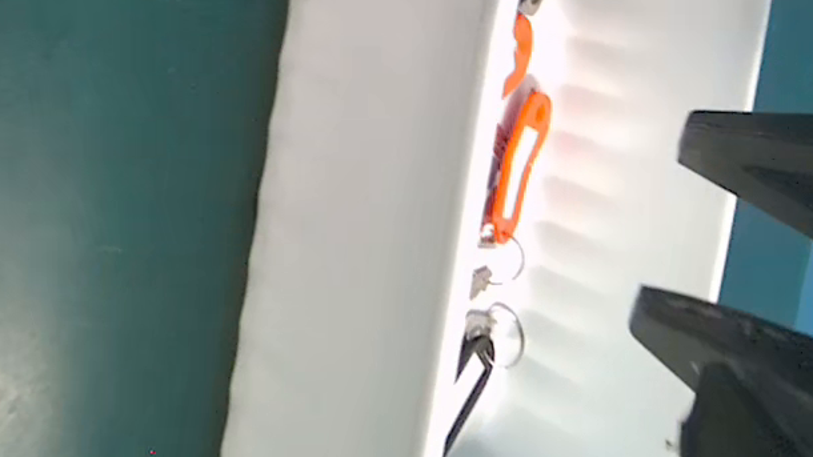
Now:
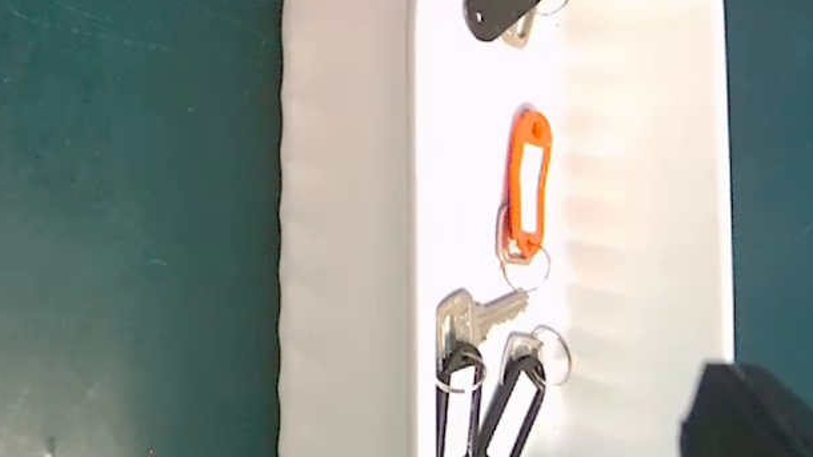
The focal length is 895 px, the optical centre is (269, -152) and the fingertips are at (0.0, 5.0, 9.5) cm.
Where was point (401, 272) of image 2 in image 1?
[425, 294]
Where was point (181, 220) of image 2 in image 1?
[145, 201]
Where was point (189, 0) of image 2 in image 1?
out of view
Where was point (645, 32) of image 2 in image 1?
[679, 21]
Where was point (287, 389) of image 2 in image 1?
[239, 393]
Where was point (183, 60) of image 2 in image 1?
[170, 12]
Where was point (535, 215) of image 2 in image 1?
[515, 197]
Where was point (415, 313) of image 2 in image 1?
[439, 334]
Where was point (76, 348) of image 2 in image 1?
[2, 349]
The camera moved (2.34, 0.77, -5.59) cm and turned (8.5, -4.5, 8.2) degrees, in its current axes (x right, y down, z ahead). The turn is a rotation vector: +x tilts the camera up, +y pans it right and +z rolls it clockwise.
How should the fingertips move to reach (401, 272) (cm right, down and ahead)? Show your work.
In image 1: (425, 294)
Lens distortion: small
Without the rotation = (425, 294) rotated by (-8.5, 4.5, -8.2) degrees = (596, 449)
Parallax in x = 596 − 401 = 195 px
Pixels from centre = 596 − 269 = 327 px
Depth = (focal length × move right − pixels from centre × move ahead) ÷ parallax = (895 × 2.34 − 327 × (-5.59)) ÷ 195 = (2094.3 − (-1827.93)) ÷ 195 = 3922.23 ÷ 195 = 20.1 cm
Right of the camera ≈ 3.0 cm
Down from the camera ≈ 8.9 cm
From the fingertips = (right, down, depth) − fingertips = (3.0, 8.9, 20.1) − (0.0, 5.0, 9.5) = (3.0, 3.9, 10.6) cm
Between the fingers? no
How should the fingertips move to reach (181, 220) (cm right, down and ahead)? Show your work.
In image 1: (145, 201)
Lens distortion: small
Without the rotation = (145, 201) rotated by (-8.5, 4.5, -8.2) degrees = (274, 373)
Parallax in y = 373 − 220 = 153 px
Pixels from centre = 373 − (-152) = 525 px
Depth = (focal length × move down − pixels from centre × move ahead) ÷ parallax = (895 × 0.77 − 525 × (-5.59)) ÷ 153 = (689.15 − (-2934.75)) ÷ 153 = 3623.9 ÷ 153 = 23.7 cm
Right of the camera ≈ -2.3 cm
Down from the camera ≈ 9.2 cm
From the fingertips = (right, down, depth) − fingertips = (-2.3, 9.2, 23.7) − (0.0, 5.0, 9.5) = (-2.3, 4.2, 14.2) cm
Between the fingers? no
